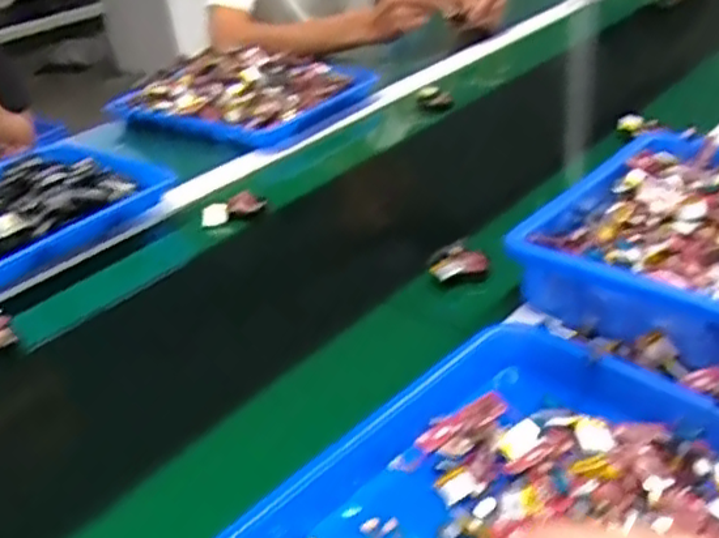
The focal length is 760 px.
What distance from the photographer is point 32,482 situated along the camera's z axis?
3.367ft

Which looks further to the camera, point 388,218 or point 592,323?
point 388,218

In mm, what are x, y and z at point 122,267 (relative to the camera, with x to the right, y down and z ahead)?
(-251, -2, 807)

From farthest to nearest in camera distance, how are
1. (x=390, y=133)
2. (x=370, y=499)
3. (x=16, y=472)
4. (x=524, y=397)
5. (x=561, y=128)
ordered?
(x=390, y=133) > (x=561, y=128) > (x=16, y=472) > (x=524, y=397) > (x=370, y=499)

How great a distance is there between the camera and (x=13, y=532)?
103.6 centimetres

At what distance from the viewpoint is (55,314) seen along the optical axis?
0.798m

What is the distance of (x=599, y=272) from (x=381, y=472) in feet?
0.654

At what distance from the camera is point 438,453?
0.455m

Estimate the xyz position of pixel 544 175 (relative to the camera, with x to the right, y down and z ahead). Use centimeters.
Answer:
(34.6, -17.5, 143.0)

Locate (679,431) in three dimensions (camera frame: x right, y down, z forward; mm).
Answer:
(190, 97, 455)

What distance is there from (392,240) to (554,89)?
1.400 feet

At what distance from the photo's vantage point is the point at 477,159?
1.391 meters

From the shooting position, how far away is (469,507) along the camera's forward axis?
1.365ft

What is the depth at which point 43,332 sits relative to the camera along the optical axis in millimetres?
792

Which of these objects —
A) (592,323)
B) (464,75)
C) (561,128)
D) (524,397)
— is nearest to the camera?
(524,397)

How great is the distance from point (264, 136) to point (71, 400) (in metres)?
0.433

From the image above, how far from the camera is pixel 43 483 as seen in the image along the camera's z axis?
1.028m

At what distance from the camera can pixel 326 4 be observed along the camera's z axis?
141.9 cm

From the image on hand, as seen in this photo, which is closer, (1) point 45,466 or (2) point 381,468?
(2) point 381,468

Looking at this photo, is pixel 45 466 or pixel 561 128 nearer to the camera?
pixel 45 466

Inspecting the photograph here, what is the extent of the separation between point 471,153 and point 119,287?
759mm

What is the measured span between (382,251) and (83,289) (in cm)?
79.9

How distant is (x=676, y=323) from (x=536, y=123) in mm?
884
